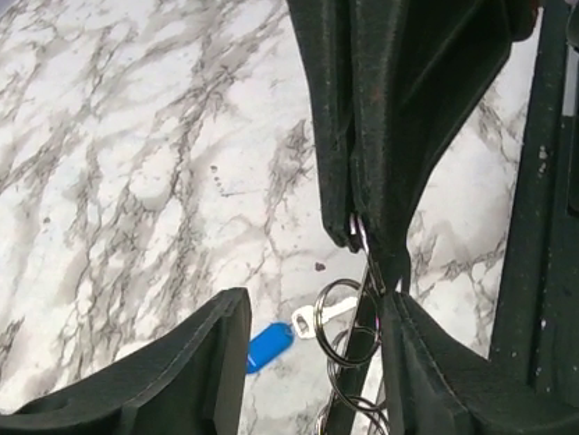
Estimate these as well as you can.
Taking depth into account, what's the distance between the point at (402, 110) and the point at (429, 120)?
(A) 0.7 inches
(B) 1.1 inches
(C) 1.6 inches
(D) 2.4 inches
A
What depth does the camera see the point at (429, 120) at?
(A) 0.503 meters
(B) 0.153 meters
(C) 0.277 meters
B
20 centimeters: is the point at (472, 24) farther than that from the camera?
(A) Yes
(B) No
B
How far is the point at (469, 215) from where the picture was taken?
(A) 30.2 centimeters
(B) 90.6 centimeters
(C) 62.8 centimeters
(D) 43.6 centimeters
D
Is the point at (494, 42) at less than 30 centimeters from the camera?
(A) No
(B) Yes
B
